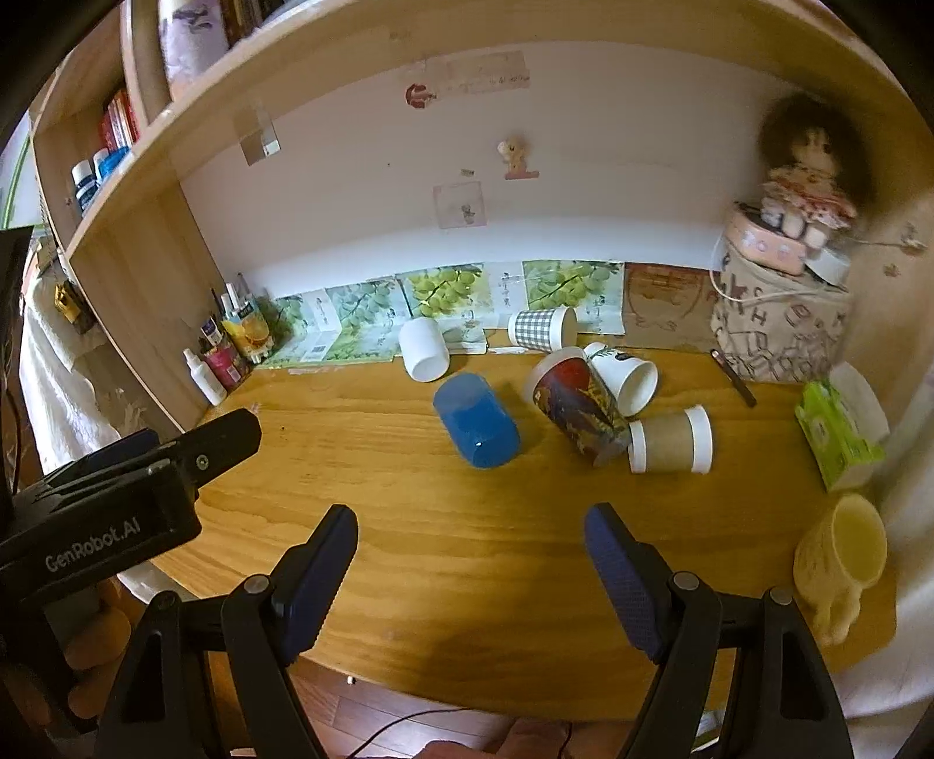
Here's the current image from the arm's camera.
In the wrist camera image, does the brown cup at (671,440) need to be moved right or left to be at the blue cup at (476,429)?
Left
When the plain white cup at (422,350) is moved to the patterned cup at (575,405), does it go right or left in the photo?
Right
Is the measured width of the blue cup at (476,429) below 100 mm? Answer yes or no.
Yes
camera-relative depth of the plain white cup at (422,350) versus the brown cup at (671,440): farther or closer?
Farther
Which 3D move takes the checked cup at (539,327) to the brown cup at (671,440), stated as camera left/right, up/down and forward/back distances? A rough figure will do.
102 mm right, 139 mm down and 156 mm back
